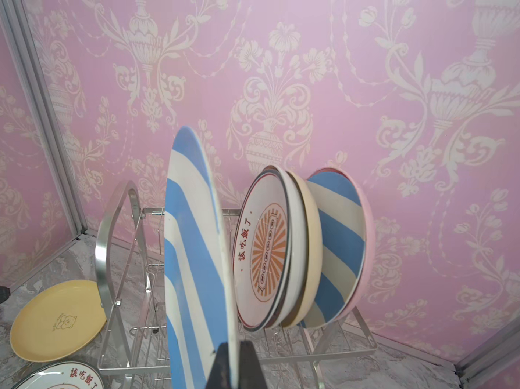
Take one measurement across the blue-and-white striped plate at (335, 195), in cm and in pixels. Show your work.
True span ~ 16.8 cm
Opposite edges: (331, 320), (338, 171)
Apparent span = sqrt((338 - 331)**2 + (320 - 171)**2) = 149 px
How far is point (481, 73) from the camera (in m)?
0.36
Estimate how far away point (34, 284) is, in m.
0.67
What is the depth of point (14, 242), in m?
0.69
